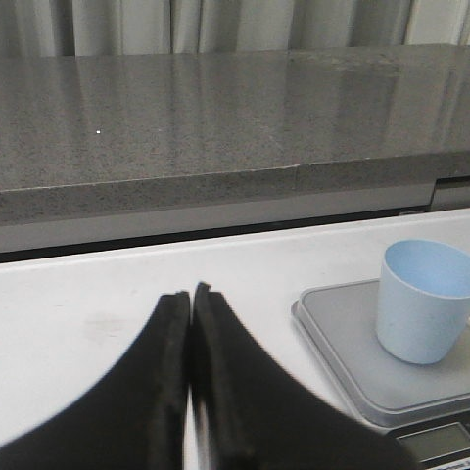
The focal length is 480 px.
Question: Which side should I shove the cup from, right or left, so it slides out of the frame across the more distant side edge?
Answer: Right

Question: Swinging the camera left or right: which one points it more away from the cup?
Answer: Left

Question: If the camera pans left, will the scale at pixel (441, 408) drift toward the middle of the frame?
Answer: No

